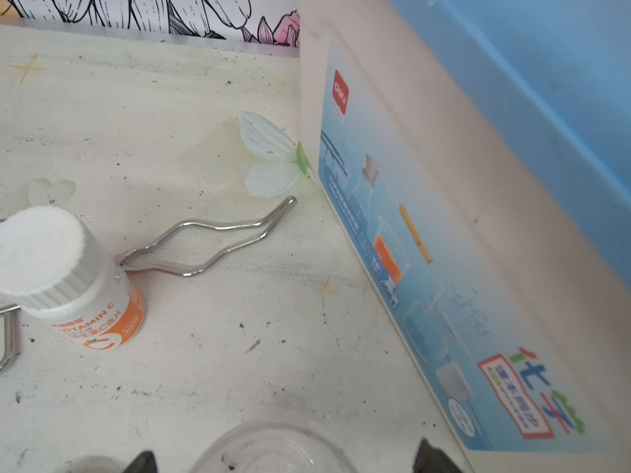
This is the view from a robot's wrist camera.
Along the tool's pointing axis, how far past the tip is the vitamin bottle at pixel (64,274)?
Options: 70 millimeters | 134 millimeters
70 millimeters
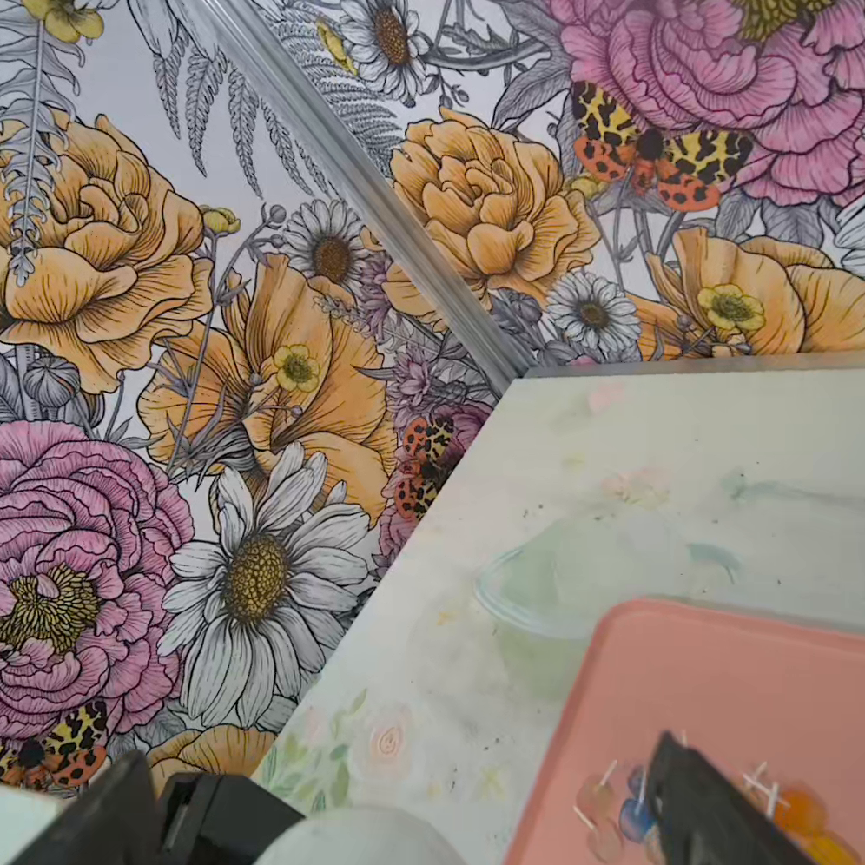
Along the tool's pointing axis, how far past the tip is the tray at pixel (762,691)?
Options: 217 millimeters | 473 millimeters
217 millimeters
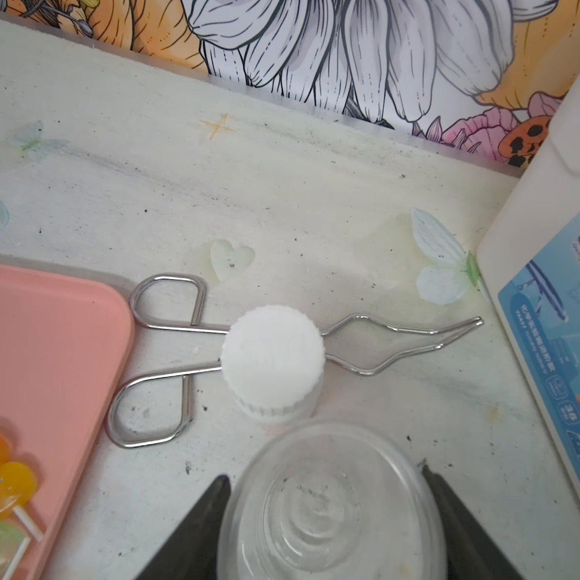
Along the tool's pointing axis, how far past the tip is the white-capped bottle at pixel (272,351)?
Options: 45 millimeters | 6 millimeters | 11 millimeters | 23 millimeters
45 millimeters
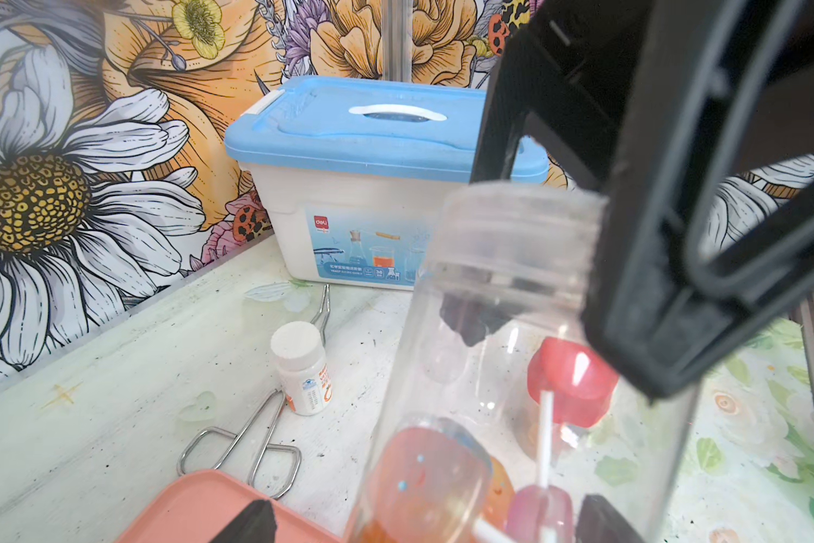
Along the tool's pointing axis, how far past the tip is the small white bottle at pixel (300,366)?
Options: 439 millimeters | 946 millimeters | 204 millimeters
204 millimeters
